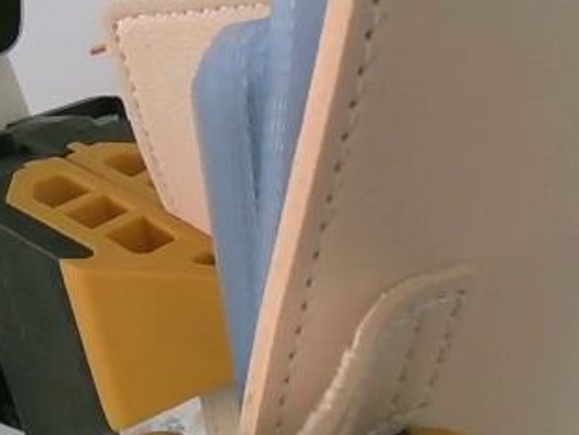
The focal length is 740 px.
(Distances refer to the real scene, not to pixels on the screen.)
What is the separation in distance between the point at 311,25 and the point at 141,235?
7.5 cm

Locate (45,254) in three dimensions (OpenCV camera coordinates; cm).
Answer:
(-4.3, 0.6, 13.1)

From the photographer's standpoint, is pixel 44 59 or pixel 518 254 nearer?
pixel 518 254

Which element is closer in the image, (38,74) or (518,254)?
(518,254)

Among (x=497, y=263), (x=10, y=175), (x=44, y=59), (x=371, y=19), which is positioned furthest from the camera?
(x=44, y=59)

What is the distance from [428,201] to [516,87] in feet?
0.059

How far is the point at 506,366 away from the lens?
0.102 meters

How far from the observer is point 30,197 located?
14.5 cm

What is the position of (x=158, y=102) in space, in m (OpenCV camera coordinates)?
(-0.023, -0.021, 0.132)

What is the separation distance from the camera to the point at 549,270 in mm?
101

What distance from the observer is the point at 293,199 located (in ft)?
0.244

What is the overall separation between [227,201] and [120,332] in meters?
0.051

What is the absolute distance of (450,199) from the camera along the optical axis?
8.6 cm

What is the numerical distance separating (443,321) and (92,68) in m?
0.648

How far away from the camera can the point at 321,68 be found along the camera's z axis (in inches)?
2.80

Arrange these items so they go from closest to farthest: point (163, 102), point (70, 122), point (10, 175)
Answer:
point (163, 102), point (10, 175), point (70, 122)

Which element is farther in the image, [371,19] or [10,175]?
[10,175]

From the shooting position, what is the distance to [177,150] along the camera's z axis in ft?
0.442

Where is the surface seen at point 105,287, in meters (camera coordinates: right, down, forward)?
(-0.032, 0.012, 0.128)

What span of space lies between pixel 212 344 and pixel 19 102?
3.61 inches

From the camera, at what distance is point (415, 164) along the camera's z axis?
0.081 m

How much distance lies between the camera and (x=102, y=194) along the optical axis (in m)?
0.148
